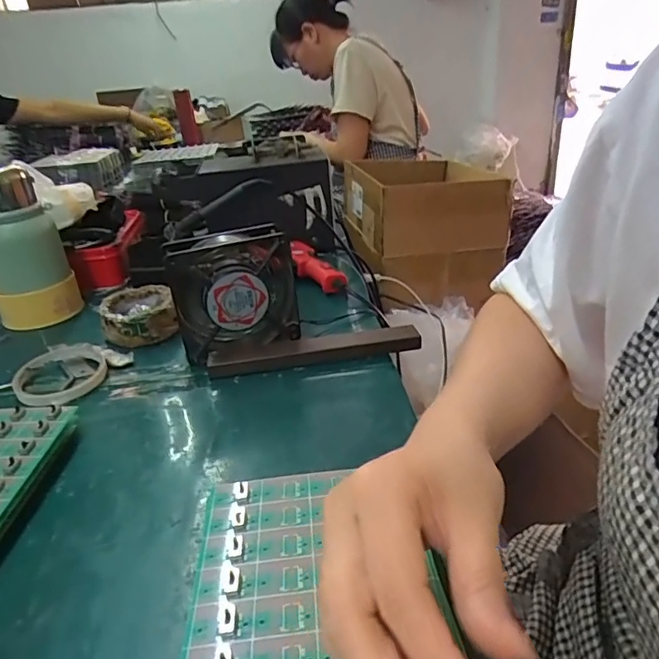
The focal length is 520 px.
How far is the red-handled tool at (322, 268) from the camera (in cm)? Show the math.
Edges: (290, 243), (344, 287)
True size across the line of sight: about 9.5 cm
Size in the image = sqrt((344 - 290)^2 + (287 - 243)^2) = 70 px
Distance = focal length * true size / size in the image = 520 * 9.5 / 70 = 70.6 cm
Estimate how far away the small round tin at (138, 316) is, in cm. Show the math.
Edges: (99, 316), (177, 316)
True size across the line of sight: about 8.9 cm
Size in the image = 177 - 99 = 78 px
Distance = focal length * true size / size in the image = 520 * 8.9 / 78 = 59.3 cm
